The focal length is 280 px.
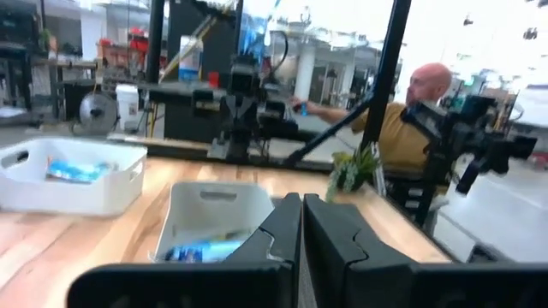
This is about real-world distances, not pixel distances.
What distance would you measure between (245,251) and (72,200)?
433mm

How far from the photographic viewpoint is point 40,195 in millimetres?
383

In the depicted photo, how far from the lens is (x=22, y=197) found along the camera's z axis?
382mm

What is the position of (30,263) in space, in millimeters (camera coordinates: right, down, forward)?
(-277, 120, 309)

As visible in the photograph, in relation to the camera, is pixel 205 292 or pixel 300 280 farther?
pixel 300 280

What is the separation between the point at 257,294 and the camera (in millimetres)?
35

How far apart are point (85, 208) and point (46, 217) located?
0.05 m

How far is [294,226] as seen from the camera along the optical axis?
7.6 cm

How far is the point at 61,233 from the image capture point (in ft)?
1.19

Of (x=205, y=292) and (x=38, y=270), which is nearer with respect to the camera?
(x=205, y=292)

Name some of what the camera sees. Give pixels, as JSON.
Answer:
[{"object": "person", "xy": [395, 137]}]

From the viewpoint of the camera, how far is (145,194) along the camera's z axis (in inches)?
18.93

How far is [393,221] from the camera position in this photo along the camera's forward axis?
524mm

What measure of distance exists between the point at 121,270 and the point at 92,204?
43.7 cm

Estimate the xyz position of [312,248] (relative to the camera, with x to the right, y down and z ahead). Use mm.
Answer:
(11, 28, 86)

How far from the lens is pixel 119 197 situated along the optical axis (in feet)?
1.38

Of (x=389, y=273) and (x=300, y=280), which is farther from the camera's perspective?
(x=300, y=280)

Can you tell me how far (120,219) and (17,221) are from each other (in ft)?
0.40
